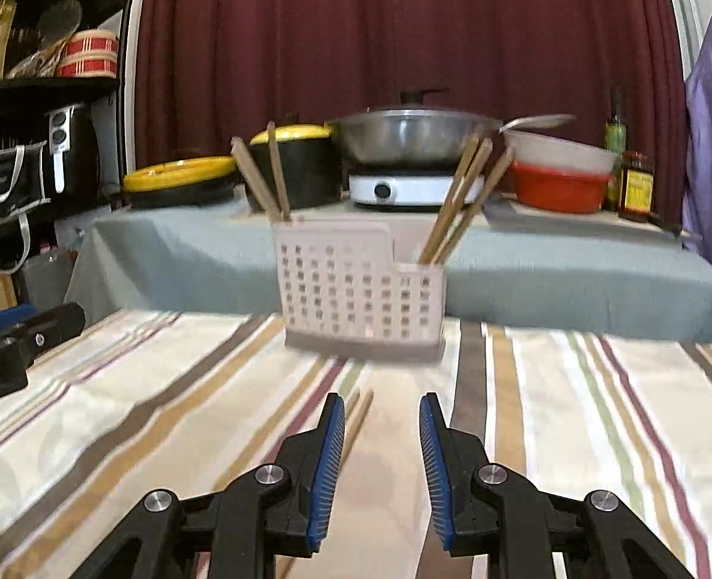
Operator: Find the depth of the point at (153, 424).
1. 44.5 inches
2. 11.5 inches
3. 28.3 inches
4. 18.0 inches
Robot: 2
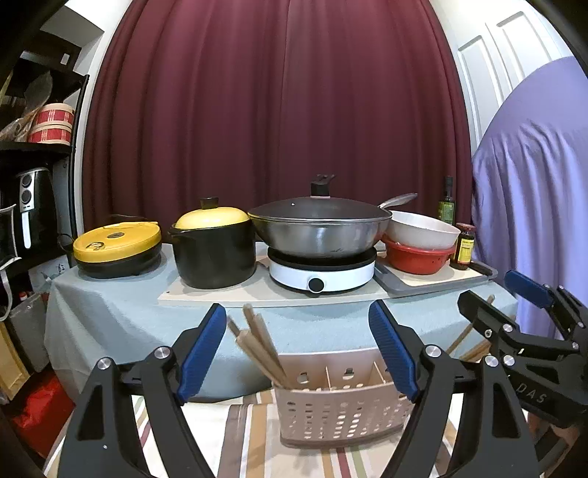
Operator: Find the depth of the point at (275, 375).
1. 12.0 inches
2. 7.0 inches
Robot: 2
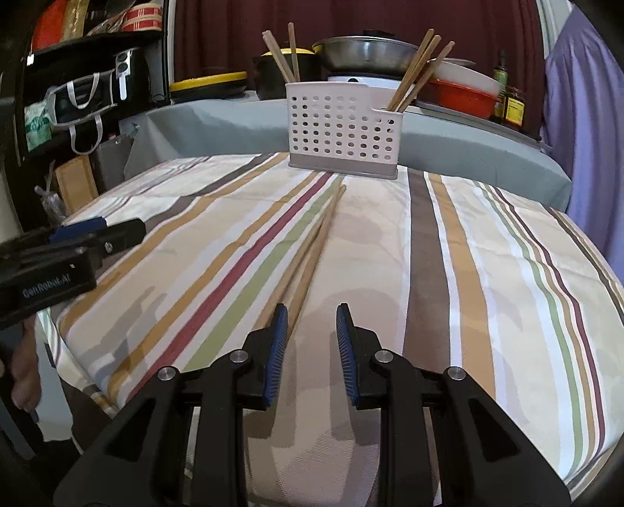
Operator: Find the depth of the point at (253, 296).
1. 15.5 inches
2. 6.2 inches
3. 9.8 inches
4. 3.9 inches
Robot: 2
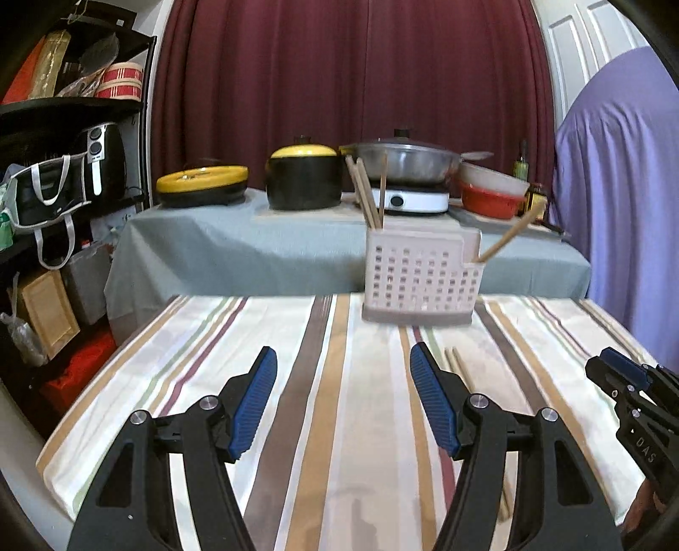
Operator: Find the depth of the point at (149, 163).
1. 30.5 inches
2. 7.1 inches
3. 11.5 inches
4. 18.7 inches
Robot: 1
